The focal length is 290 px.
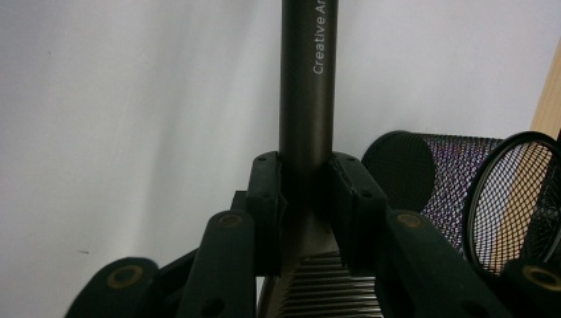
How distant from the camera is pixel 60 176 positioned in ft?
0.524

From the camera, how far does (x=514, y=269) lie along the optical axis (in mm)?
58

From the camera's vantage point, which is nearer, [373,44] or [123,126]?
[123,126]

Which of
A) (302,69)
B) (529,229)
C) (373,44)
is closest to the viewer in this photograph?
(302,69)

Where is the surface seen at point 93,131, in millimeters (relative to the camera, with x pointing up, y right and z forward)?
(15, -106, 163)

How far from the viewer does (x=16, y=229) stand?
0.509 ft

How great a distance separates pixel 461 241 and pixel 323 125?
0.401 feet

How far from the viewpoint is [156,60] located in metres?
0.170

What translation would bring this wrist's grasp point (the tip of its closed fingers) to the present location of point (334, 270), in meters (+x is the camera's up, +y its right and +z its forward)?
(-0.025, 0.006, -0.031)

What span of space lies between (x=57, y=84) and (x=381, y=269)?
0.593ft

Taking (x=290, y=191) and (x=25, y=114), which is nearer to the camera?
(x=290, y=191)

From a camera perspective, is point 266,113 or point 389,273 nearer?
point 389,273

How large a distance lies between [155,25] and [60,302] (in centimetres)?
17.1

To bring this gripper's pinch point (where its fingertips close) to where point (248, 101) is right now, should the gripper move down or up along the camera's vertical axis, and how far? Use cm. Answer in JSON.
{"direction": "up", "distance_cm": 4.5}

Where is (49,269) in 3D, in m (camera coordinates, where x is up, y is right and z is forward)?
(-0.063, -0.132, 0.163)

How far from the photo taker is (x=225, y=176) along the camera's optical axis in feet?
0.636

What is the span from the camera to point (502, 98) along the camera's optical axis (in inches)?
11.28

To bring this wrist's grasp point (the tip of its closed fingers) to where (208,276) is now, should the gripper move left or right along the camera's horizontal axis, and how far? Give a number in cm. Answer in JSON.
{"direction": "left", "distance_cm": 2.1}

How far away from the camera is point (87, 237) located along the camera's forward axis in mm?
168

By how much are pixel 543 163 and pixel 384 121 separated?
10.3 cm

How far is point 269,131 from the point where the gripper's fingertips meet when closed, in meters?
0.094

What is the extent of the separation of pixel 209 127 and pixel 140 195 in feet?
0.194

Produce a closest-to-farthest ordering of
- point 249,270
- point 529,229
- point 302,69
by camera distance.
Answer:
point 249,270 < point 302,69 < point 529,229

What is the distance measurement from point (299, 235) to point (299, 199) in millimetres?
10

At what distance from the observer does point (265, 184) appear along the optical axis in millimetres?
72

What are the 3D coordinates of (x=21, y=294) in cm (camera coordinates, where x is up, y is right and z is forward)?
(-7.6, -14.4, 16.0)

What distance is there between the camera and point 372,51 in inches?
8.83
